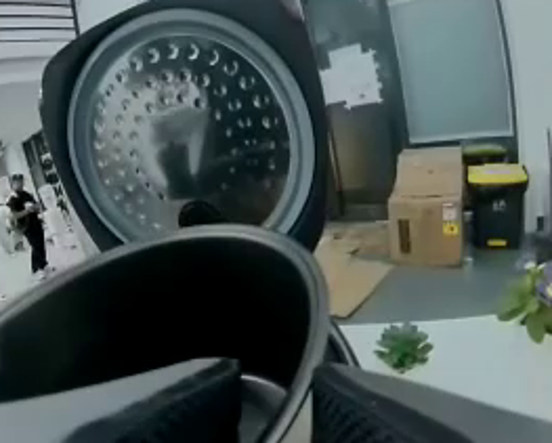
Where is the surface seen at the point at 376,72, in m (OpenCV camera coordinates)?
(0.865, -1.274, 2.474)

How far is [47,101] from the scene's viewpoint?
24.3 cm

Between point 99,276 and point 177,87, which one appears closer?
point 99,276

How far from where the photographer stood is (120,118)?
0.842 feet

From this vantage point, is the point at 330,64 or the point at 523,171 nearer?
the point at 523,171

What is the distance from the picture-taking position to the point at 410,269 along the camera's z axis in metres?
2.006

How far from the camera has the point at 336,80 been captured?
2.678 meters

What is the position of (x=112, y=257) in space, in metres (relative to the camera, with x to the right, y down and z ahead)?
(-0.094, 0.021, 0.171)

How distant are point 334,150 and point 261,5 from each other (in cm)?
286.2

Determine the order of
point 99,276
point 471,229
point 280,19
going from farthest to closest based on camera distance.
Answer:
point 471,229
point 280,19
point 99,276

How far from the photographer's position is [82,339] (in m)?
0.169

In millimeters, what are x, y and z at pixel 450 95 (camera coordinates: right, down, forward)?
(1432, -1026, 2286)

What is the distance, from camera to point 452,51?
2142 mm

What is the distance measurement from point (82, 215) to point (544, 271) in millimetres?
508

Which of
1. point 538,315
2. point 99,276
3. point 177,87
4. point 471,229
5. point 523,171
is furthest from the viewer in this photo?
point 471,229

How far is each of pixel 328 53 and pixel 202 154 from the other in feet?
9.248

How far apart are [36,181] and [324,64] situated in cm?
646.5

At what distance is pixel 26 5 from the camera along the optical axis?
9.432 ft

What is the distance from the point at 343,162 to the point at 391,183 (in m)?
0.498

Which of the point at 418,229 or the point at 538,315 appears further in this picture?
the point at 418,229

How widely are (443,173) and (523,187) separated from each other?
0.548 metres

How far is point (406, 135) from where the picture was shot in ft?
8.302

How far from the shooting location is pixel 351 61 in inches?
100.42
